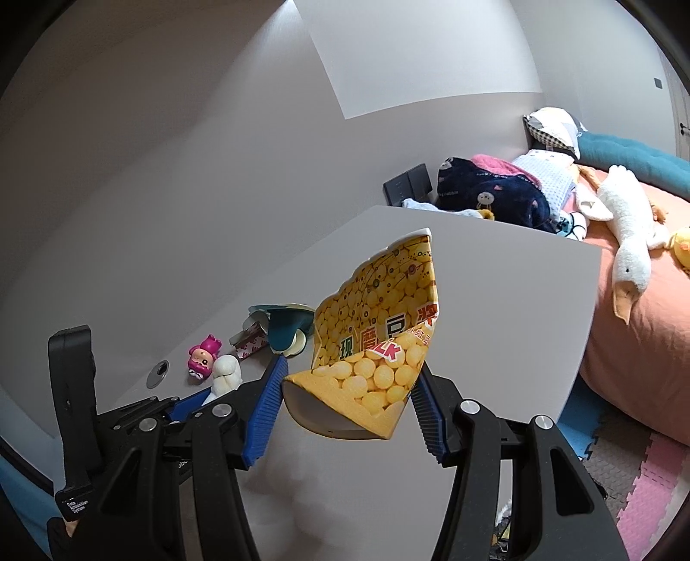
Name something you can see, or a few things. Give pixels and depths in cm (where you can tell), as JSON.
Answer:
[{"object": "bed", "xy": [647, 311]}, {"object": "foam wad", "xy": [227, 373], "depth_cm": 19.2}, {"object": "goose plush", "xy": [630, 246]}, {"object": "crushed yellow paper cup", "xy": [375, 337]}]

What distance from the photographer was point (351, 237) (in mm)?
501

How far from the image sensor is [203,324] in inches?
17.34

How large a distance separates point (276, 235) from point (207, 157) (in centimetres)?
19.9

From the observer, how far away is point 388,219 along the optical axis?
0.517m

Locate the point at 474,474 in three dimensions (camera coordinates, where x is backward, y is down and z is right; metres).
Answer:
(-0.046, 0.043, 0.030)

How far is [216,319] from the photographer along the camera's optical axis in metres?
0.439

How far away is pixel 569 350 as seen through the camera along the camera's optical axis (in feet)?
0.583

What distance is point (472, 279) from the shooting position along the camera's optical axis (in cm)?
30.1

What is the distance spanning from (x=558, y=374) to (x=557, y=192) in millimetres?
794

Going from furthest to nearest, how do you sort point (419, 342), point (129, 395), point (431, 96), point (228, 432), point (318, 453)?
point (431, 96) → point (129, 395) → point (318, 453) → point (419, 342) → point (228, 432)

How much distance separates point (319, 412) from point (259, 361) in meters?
0.254

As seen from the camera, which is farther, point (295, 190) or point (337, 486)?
point (295, 190)

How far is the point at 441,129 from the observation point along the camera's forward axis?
66.3cm

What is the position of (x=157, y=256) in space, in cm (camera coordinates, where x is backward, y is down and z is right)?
(-35.4, -5.7, -31.2)

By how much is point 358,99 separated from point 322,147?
0.158m

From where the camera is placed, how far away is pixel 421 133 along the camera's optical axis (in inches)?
24.39

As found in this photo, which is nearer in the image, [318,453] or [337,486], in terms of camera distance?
[337,486]
